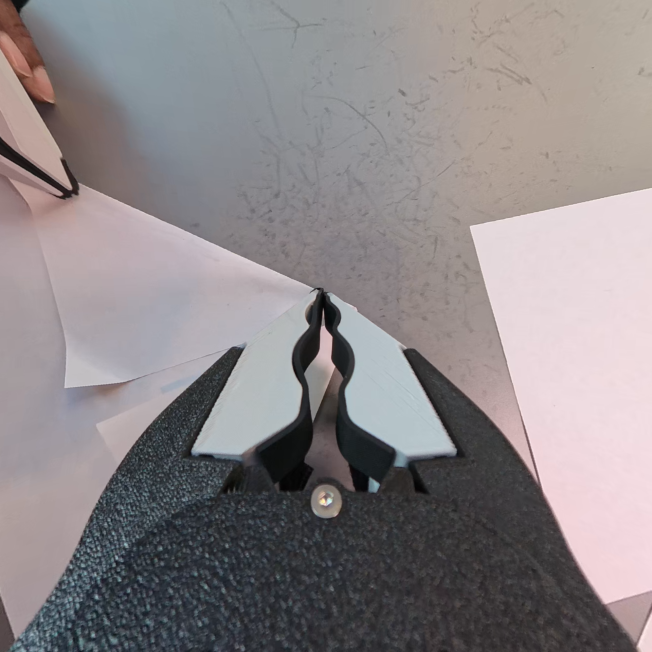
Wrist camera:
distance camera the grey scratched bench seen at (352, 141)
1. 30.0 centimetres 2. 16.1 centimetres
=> 2
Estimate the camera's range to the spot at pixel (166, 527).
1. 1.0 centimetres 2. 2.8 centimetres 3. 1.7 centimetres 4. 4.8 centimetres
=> 4
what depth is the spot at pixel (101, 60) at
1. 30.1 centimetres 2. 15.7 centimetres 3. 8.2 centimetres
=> 2
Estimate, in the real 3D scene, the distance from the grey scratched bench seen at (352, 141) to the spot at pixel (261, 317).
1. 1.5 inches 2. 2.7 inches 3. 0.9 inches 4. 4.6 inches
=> 4
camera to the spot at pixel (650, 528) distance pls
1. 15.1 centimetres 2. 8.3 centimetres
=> 1
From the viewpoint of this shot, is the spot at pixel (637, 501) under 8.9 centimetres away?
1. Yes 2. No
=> 2
